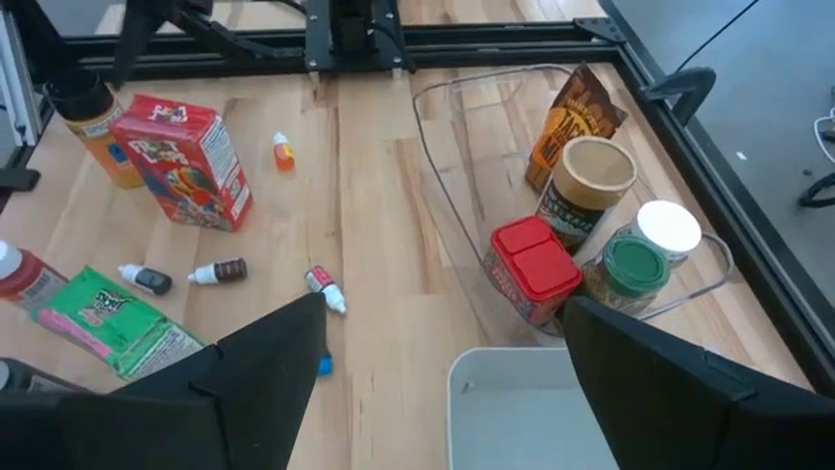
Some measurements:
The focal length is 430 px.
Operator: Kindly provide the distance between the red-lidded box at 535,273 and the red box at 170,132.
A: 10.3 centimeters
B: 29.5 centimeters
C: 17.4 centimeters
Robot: B: 29.5 centimeters
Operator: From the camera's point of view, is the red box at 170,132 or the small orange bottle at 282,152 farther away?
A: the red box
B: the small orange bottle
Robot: B: the small orange bottle
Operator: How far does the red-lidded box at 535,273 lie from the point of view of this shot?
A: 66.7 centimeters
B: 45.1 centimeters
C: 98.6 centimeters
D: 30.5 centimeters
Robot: D: 30.5 centimeters
